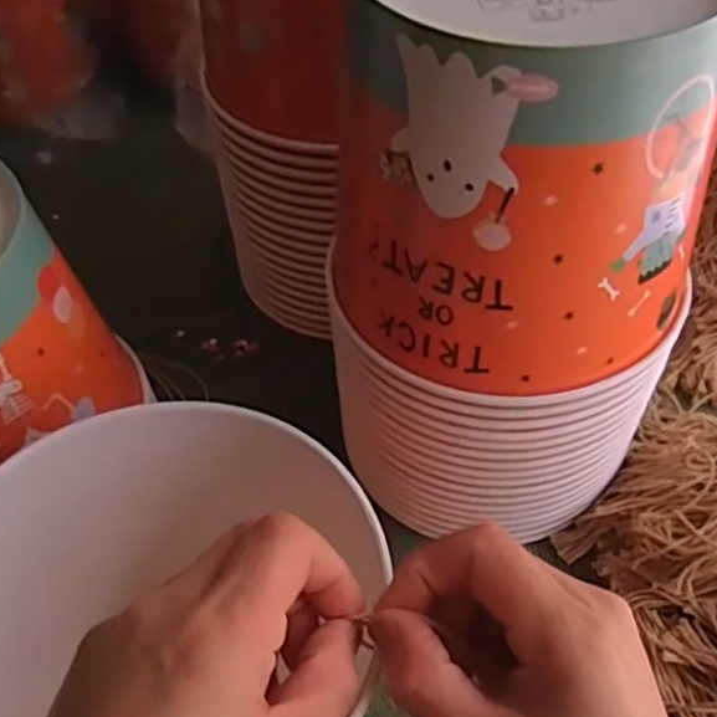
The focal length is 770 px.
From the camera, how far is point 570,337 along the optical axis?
29.6cm

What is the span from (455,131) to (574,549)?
242 mm

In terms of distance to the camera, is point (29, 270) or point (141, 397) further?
point (141, 397)

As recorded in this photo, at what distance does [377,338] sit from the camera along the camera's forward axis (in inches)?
13.08

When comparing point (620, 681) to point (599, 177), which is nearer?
point (620, 681)

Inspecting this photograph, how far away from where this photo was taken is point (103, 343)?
0.41 meters

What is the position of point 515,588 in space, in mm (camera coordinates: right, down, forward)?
(46, 67, 216)

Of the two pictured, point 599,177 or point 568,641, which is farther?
point 599,177

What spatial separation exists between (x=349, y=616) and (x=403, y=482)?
0.17 m

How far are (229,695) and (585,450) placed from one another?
225 millimetres

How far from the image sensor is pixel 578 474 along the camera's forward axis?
14.62 inches

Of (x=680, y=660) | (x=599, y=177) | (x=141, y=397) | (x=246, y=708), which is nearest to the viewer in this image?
(x=246, y=708)

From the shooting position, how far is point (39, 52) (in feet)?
2.00

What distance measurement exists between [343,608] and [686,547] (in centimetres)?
20.8

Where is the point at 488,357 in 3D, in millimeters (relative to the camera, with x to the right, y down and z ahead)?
(52, 1, 303)

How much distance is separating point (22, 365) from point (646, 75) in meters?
0.28

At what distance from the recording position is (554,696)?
0.668 ft

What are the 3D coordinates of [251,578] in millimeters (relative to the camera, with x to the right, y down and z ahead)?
(-28, 59, 202)

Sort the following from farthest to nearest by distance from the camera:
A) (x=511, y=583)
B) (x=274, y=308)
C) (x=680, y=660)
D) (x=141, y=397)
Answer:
(x=274, y=308), (x=141, y=397), (x=680, y=660), (x=511, y=583)

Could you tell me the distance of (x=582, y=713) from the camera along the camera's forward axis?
0.20 m

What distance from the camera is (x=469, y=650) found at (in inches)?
9.20

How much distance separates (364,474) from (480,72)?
24.3 cm

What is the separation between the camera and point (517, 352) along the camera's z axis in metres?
0.30
